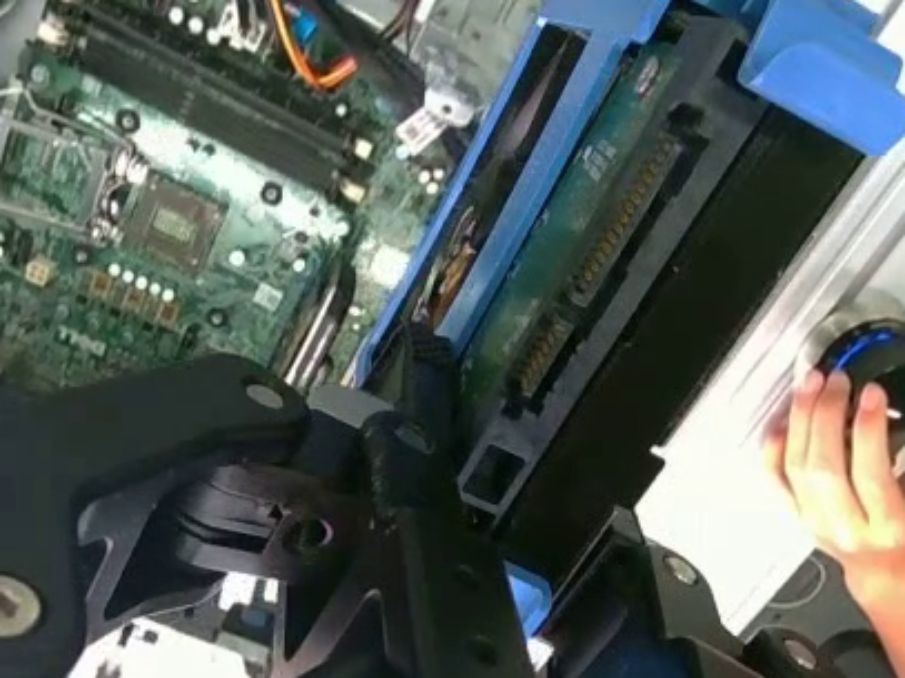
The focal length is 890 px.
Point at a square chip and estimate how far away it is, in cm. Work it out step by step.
Location: (172, 225)
Edges: (136, 206), (213, 242)
Span in the image = sqrt((213 - 136)**2 + (242 - 206)**2) = 85 px
True span ~ 4.1 cm
Distance = focal length * true span / span in the image = 890 * 4.1 / 85 = 42.9 cm
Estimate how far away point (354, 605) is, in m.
0.097
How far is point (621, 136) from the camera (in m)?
0.118
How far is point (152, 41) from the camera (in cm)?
39.8
